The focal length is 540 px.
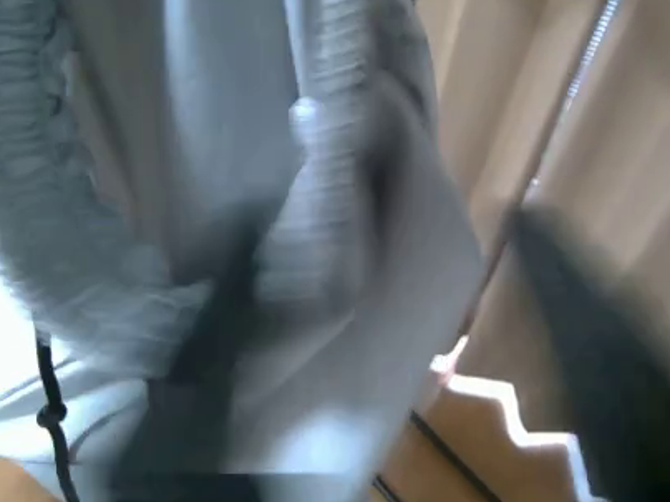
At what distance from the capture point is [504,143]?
0.840 metres

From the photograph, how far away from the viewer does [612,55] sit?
0.686 metres

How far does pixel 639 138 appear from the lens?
72.1 cm

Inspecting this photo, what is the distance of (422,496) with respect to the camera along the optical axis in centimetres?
104.9

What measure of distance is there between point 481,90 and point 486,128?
5.9 centimetres

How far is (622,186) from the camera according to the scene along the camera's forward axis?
0.775 m

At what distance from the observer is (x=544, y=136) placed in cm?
82.0

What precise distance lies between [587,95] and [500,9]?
172 millimetres

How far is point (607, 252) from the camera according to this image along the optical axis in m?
0.848

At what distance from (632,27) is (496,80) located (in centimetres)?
18.7

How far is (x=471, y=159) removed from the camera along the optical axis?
888mm

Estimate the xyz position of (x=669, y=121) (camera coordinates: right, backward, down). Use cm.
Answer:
(43.6, -68.6, -16.8)

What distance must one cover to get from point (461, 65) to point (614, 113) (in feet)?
0.801

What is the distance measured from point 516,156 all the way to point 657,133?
0.206 metres

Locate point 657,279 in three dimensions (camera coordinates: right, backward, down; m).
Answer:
(0.493, -0.812, 0.043)

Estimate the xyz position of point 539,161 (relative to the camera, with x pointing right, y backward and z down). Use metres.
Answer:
(0.328, -0.854, -0.143)

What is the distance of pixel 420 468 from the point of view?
1083 millimetres

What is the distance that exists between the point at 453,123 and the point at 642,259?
0.364m
